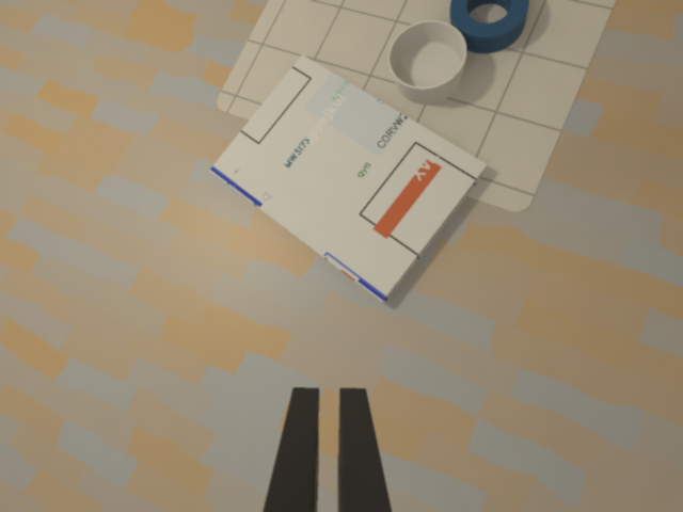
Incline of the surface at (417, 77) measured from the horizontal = 0 deg
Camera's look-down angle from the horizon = 71 deg
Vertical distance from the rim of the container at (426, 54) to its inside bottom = 0.020 m
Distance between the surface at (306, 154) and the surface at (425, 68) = 0.111 m
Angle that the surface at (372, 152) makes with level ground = 0 deg
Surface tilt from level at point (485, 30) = 0 deg
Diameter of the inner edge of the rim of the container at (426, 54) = 0.053 m
